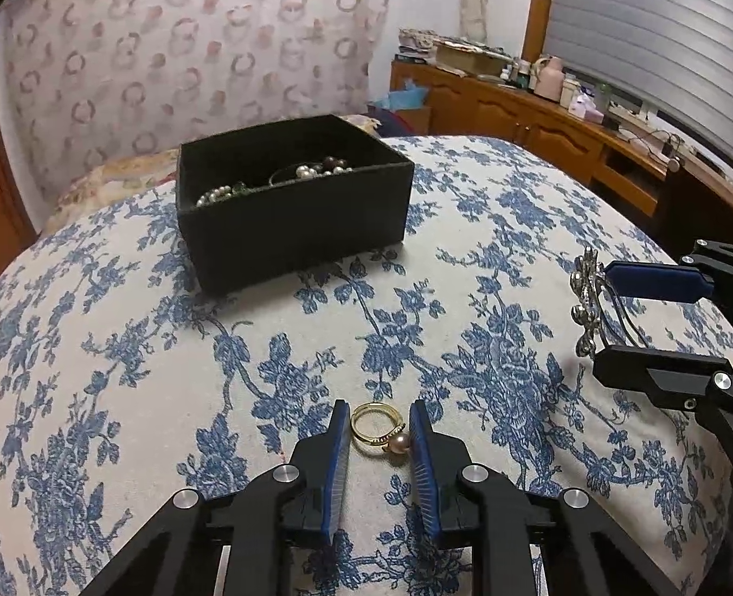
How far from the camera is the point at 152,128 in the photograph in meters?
1.442

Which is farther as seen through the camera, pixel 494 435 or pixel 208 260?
pixel 208 260

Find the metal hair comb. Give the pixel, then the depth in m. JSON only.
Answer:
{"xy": [588, 302], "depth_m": 0.108}

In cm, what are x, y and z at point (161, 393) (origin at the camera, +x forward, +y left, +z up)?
(13.1, 9.7, -4.2)

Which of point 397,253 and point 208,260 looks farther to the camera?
point 397,253

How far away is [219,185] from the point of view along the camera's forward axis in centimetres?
24.2

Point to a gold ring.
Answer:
(377, 428)

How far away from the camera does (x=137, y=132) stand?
4.618ft

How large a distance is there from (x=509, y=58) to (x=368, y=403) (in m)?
1.995

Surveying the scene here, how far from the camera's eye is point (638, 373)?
0.083 meters

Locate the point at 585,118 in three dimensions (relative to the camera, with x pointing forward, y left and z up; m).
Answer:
(1.029, -0.897, 0.783)

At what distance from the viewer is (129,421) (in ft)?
0.387

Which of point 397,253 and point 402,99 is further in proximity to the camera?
point 402,99

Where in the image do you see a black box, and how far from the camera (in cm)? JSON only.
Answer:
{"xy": [293, 230], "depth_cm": 17.0}

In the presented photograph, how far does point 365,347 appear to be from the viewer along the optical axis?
0.156m

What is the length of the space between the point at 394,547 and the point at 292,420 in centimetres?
6.5

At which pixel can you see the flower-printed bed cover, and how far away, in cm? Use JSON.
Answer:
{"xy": [126, 369], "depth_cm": 13.7}

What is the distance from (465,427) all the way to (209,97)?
2.075m

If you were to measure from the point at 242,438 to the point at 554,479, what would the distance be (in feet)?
0.435

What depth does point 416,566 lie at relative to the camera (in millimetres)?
88

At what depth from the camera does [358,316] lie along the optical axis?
0.169 meters
